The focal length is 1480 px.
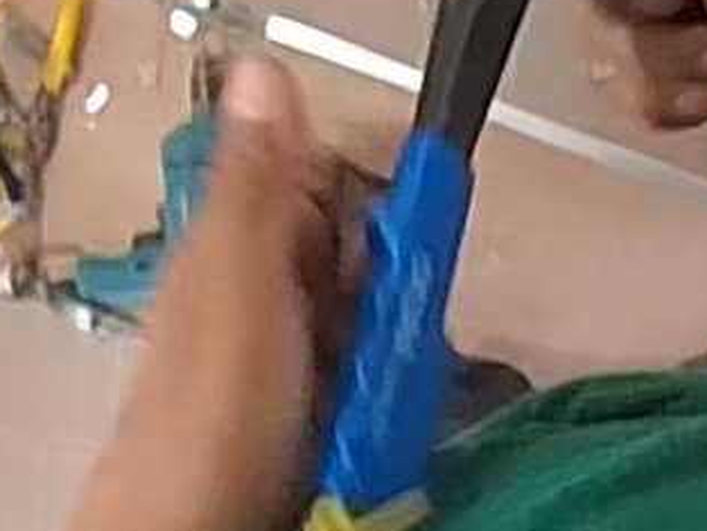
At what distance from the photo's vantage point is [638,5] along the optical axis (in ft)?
1.442

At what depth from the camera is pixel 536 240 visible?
1437 mm

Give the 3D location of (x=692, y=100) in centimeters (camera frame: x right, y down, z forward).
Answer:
(10.4, -5.0, 44.6)

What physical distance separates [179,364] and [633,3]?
17.7cm

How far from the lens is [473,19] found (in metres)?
0.405

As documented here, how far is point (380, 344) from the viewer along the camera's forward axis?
38.3 cm

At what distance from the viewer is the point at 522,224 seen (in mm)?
1437

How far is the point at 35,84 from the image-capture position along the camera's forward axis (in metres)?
1.433

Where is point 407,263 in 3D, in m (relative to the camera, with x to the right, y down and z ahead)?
(0.014, -0.001, 0.387)

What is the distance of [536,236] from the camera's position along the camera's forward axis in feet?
4.711

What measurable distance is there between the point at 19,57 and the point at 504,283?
51.9cm

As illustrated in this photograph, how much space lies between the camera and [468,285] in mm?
1446

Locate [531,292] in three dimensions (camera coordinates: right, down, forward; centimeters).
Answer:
(17.5, 2.6, 144.3)

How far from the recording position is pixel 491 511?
369 mm
